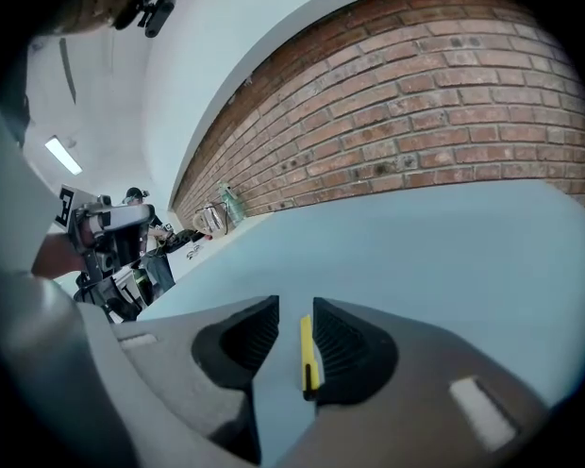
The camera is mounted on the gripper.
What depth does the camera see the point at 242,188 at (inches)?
34.5 in
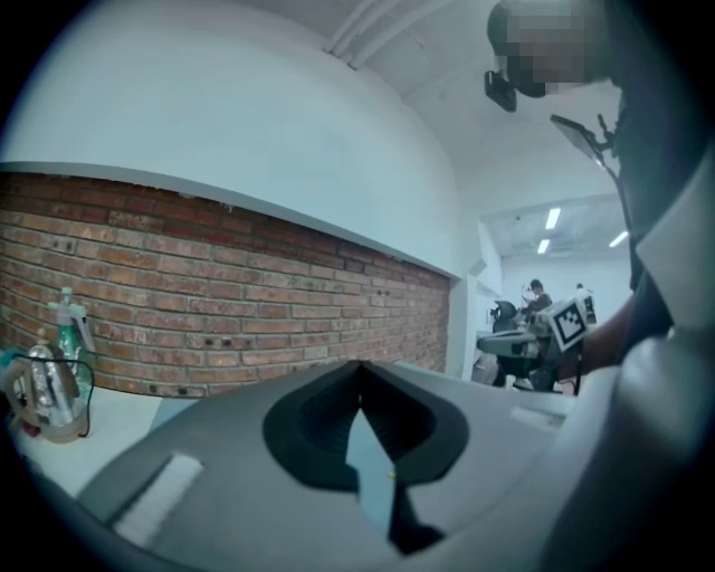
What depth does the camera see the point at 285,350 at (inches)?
22.9 in
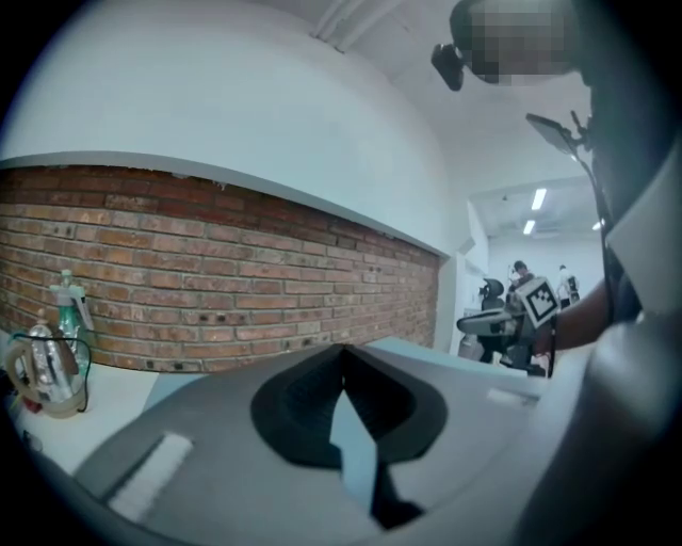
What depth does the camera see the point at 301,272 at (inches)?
25.2 in
